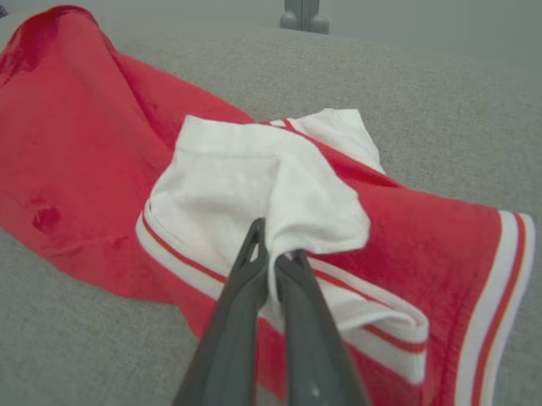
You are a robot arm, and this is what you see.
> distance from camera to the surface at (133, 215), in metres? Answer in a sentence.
The camera is separated from the surface at (133, 215) by 0.177 m.
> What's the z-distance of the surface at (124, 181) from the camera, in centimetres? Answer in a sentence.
The surface at (124, 181) lies at roughly 19.0 cm from the camera.
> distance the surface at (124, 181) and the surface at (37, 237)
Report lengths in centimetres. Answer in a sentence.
The actual distance between the surface at (124, 181) and the surface at (37, 237) is close to 6.2 cm.
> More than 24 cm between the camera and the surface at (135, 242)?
no
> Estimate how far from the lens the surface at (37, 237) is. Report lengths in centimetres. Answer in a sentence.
The camera is separated from the surface at (37, 237) by 16.4 cm.
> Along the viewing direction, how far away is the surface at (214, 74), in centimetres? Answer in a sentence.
The camera is separated from the surface at (214, 74) by 26.1 cm.
